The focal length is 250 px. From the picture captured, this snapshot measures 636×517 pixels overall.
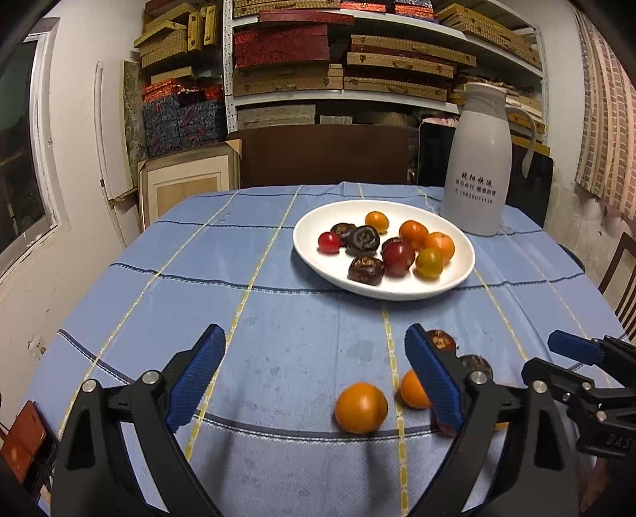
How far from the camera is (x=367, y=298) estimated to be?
27.0 centimetres

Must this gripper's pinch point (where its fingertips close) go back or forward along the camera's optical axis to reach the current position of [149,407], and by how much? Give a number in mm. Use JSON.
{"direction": "back", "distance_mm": 78}

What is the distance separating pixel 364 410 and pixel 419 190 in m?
0.58

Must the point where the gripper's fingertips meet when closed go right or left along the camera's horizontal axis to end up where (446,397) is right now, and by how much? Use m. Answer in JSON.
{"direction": "right", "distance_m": 0.047}

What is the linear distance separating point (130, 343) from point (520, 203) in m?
1.79

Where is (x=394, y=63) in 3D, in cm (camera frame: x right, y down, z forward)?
(37.1, -92.2, 81.5)

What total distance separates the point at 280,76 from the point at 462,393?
1245mm

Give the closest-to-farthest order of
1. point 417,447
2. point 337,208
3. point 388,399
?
1. point 417,447
2. point 388,399
3. point 337,208

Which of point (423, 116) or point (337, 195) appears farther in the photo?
point (423, 116)

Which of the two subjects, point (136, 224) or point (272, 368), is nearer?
point (272, 368)

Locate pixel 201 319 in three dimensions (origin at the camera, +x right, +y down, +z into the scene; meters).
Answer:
(-0.124, 0.064, 0.244)

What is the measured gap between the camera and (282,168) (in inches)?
43.48

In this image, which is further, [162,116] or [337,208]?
[162,116]

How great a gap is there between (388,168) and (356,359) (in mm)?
1090

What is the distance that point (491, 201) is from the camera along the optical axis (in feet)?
1.17

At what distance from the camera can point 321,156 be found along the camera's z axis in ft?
3.55

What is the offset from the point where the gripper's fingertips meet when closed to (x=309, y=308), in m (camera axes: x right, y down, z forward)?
(-0.005, 0.015, 0.130)

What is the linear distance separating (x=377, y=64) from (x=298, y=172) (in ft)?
2.19

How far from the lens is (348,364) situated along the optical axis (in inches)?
7.88

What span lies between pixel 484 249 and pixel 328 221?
0.28m

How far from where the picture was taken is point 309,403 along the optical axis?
170mm

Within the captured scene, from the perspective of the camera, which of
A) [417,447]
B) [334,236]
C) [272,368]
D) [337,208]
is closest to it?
[417,447]

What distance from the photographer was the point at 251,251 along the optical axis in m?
0.36

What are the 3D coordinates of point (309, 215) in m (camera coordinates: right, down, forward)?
(-0.008, -0.072, 0.377)

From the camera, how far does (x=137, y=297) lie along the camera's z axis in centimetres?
26.8

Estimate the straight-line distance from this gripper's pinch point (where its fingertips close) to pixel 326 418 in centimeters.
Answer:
8.9

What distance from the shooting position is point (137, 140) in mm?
1037
